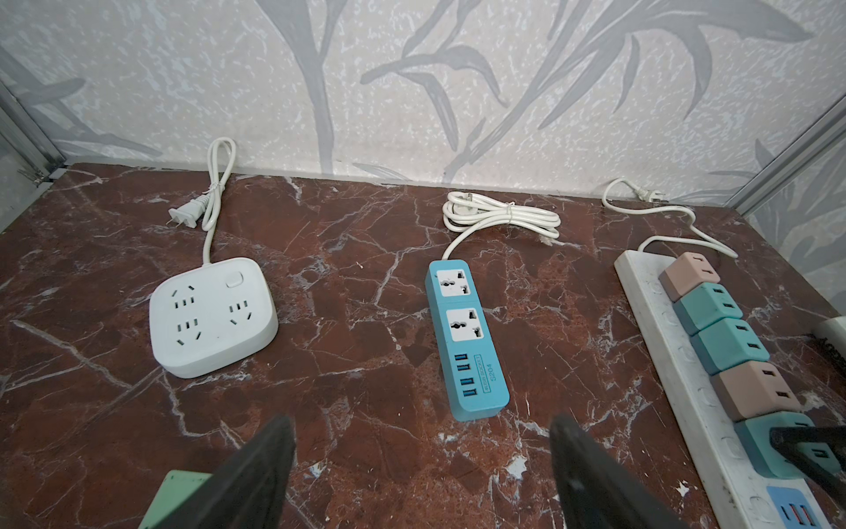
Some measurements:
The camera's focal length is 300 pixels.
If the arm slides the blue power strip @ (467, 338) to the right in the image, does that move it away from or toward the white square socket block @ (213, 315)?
away from
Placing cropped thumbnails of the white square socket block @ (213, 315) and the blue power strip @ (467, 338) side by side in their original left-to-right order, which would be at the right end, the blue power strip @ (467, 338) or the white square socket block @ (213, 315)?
the blue power strip
